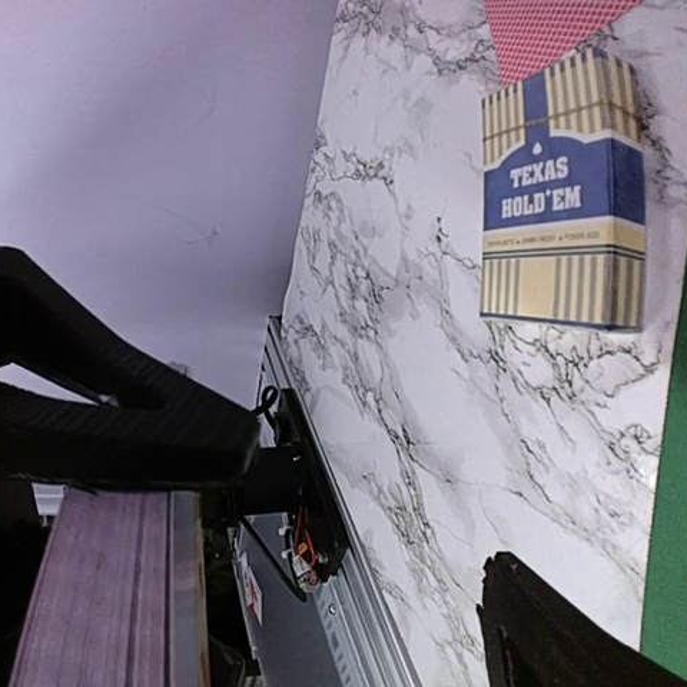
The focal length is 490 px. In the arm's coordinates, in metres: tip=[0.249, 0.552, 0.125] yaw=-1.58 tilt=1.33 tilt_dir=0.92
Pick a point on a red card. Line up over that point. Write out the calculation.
Red card: at (534, 32)
Spot straight below the gripper: (636, 515)
Offset right in the image ≈ -0.009 m
Offset up in the image ≈ 0.190 m
Image right, in the arm's axes = (cos(yaw), sin(yaw)) = (cos(-1.58), sin(-1.58)) = (-0.009, -1.000)
Image up, in the arm's axes = (-sin(yaw), cos(yaw)) = (1.000, -0.009)
Move = offset right * image right + offset up * image up = -0.009 * (-0.009, -1.000) + 0.190 * (1.000, -0.009) = (0.190, 0.007) m
New position = tip + move = (0.249, 0.552) + (0.190, 0.007) = (0.439, 0.559) m
Distance to move = sqrt(0.190^2 + 0.007^2) = 0.190 m
Lined up before the move (within 0.02 m)? 0.190 >= 0.02, so no
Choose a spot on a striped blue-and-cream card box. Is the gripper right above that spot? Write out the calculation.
Striped blue-and-cream card box: at (563, 236)
Spot straight below the gripper: (636, 515)
Offset right in the image ≈ -0.006 m
Offset up in the image ≈ 0.090 m
Image right, in the arm's axes = (cos(yaw), sin(yaw)) = (cos(-1.58), sin(-1.58)) = (-0.009, -1.000)
Image up, in the arm's axes = (-sin(yaw), cos(yaw)) = (1.000, -0.009)
Move = offset right * image right + offset up * image up = -0.006 * (-0.009, -1.000) + 0.090 * (1.000, -0.009) = (0.090, 0.005) m
New position = tip + move = (0.249, 0.552) + (0.090, 0.005) = (0.339, 0.557) m
Distance to move = sqrt(0.090^2 + 0.005^2) = 0.090 m
Lined up (within 0.02 m)? 0.090 >= 0.02, so no
